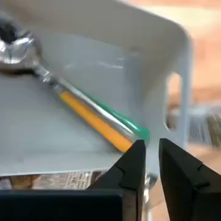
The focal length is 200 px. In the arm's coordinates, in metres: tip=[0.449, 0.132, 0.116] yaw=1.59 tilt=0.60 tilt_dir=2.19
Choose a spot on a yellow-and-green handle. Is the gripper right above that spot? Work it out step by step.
Yellow-and-green handle: pixel (83, 110)
Where the gripper would land: (94, 129)
Gap right in the picture ≈ -0.012 m
Gap up in the picture ≈ 0.018 m
Picture right, in the arm's axes = (cos(yaw), sin(yaw)) = (cos(1.59), sin(1.59)) = (-0.019, 1.000)
Picture up, in the arm's axes = (-sin(yaw), cos(yaw)) = (-1.000, -0.019)
Move = gap right × picture right + gap up × picture up = -0.012 × (-0.019, 1.000) + 0.018 × (-1.000, -0.019) = (-0.018, -0.012) m
New position = tip + move = (0.449, 0.132) + (-0.018, -0.012) = (0.431, 0.120) m
Length of the move = √((-0.018)² + (-0.012)²) = 0.022 m
Lined up (within 0.02 m)? 0.022 ≥ 0.02, so no
